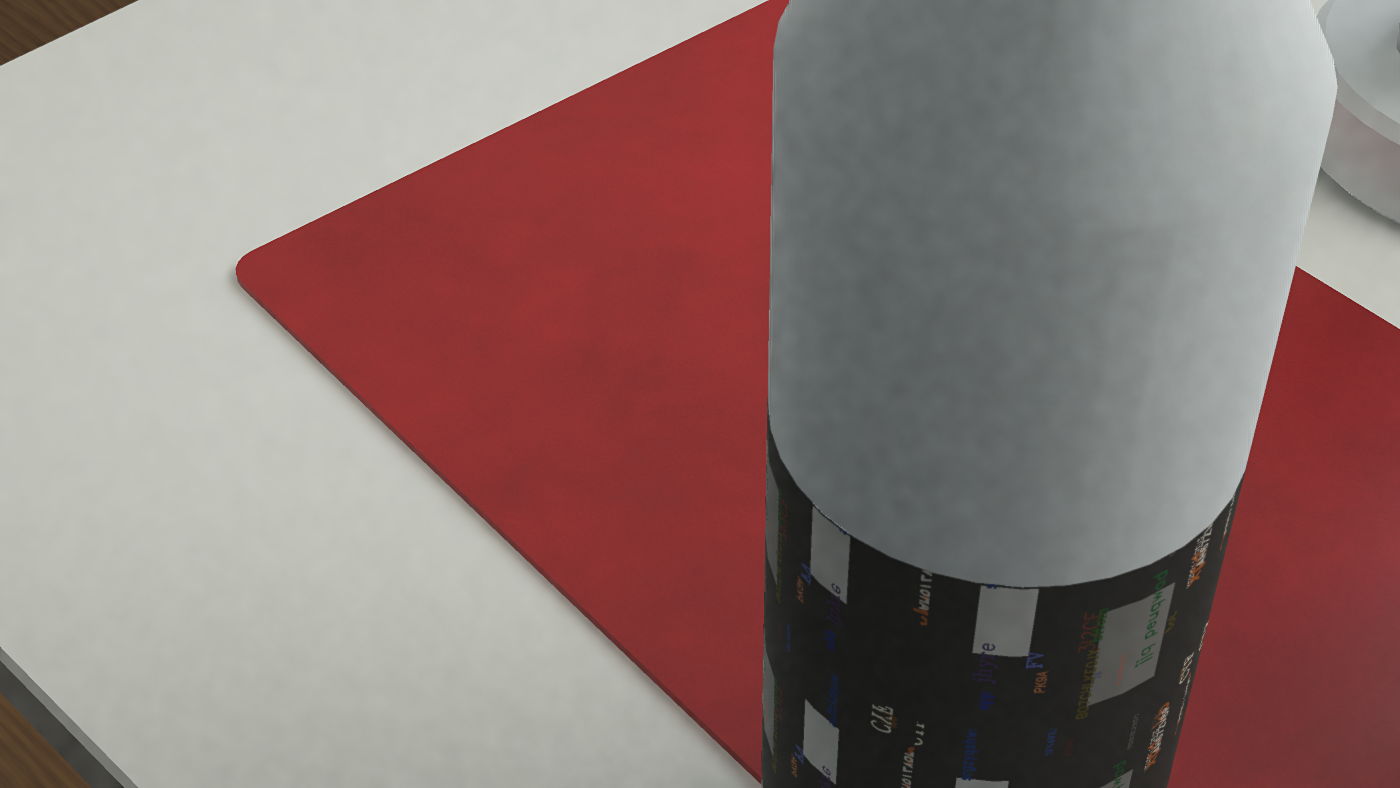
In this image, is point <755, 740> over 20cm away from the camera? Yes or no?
yes
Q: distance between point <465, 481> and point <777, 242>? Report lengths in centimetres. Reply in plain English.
Going straight from point <465, 481> to point <777, 242> covers 25.7cm.
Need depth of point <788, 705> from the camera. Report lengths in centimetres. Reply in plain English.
Point <788, 705> appears at a camera distance of 41.0cm.
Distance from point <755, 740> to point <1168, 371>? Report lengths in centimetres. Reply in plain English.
The real-world distance between point <1168, 371> and point <755, 740> is approximately 22.5cm.
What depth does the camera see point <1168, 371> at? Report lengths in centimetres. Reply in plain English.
Point <1168, 371> has a depth from the camera of 31.7cm.
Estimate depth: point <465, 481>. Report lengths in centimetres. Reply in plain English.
The scene depth at point <465, 481> is 58.1cm.
